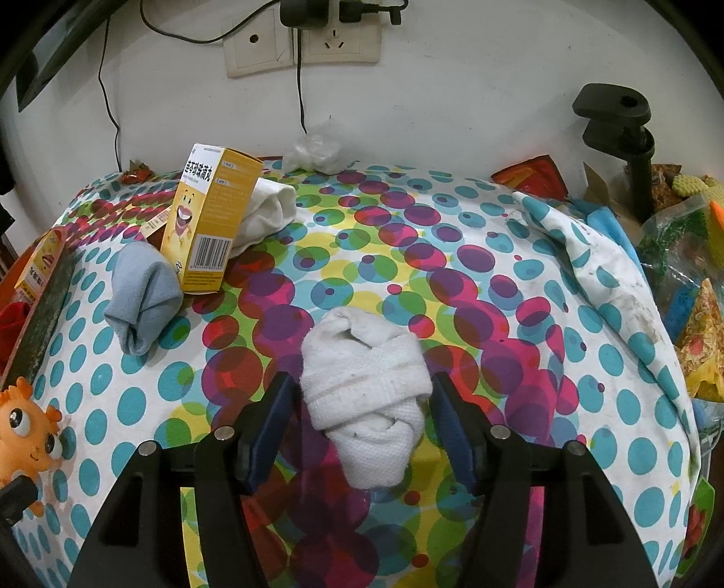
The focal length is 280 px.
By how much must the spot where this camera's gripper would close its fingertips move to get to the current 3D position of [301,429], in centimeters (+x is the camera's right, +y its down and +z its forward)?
(-2.8, 1.7, -1.7)

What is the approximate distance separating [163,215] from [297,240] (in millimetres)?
119

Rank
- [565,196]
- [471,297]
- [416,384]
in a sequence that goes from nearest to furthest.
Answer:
1. [416,384]
2. [471,297]
3. [565,196]

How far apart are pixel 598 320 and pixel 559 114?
212 mm

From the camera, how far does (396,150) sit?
26.3 cm

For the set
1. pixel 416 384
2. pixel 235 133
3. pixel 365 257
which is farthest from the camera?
pixel 235 133

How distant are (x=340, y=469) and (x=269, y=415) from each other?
4.2 centimetres

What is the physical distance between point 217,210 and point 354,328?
0.327 ft

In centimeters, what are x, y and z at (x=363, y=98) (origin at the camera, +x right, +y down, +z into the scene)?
(0.2, -21.0, 22.3)

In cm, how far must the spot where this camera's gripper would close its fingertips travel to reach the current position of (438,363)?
3.8

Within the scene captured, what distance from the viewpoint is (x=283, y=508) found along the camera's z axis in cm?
9.0

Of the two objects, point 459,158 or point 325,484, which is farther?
point 459,158

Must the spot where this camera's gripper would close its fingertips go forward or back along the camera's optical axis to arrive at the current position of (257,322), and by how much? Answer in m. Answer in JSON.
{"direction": "forward", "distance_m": 0.019}

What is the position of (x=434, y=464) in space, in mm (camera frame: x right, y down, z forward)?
(31, 67, 102)

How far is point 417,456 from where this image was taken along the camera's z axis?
10.4 centimetres

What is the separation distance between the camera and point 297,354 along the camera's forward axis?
0.447ft

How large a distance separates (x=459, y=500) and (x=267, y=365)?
110mm

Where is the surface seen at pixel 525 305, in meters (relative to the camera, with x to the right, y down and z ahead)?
(0.102, -0.001, 0.152)

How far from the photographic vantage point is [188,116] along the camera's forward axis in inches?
9.72

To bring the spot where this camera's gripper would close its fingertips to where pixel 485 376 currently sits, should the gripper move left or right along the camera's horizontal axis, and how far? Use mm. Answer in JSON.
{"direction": "right", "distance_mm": 61}

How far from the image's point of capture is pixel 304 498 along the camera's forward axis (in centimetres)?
9.3

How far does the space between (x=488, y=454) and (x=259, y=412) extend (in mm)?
74

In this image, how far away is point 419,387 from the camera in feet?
0.302

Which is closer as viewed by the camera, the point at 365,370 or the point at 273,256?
the point at 365,370

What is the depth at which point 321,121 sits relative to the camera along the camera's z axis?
0.250 m

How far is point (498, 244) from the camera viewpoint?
191mm

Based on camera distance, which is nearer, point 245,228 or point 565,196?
point 245,228
